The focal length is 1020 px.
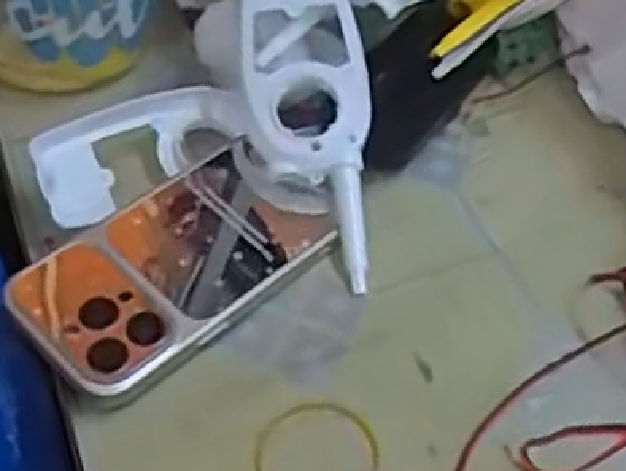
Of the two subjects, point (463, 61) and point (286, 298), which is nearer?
point (286, 298)

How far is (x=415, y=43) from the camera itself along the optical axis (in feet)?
1.754

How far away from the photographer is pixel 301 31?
1.613 ft

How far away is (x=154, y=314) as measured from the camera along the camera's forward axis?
422 mm

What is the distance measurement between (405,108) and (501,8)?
0.070 meters

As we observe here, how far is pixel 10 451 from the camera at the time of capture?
436mm

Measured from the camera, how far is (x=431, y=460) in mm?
390

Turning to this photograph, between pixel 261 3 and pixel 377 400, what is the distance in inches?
7.89

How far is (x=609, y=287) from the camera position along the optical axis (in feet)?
1.446

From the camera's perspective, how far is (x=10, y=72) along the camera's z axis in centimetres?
53.6

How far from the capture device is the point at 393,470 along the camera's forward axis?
39.0 centimetres

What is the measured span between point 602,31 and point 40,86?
29.6 cm

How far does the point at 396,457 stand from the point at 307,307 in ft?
0.265

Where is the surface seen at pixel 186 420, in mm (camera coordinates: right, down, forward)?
(-50, 73, 402)

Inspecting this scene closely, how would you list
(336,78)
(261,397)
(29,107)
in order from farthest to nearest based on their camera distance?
(29,107) > (336,78) > (261,397)

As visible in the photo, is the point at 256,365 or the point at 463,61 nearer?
the point at 256,365

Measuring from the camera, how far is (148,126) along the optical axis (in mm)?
501

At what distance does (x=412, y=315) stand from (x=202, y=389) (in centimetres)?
9.5

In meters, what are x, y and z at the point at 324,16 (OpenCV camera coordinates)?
(0.006, -0.106, 0.493)

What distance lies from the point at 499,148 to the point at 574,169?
0.128ft

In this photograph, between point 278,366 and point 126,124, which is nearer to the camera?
point 278,366

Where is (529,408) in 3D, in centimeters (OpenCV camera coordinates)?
(8.6, 6.8, 40.1)

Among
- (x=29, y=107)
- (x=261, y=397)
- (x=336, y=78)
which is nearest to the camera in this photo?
(x=261, y=397)
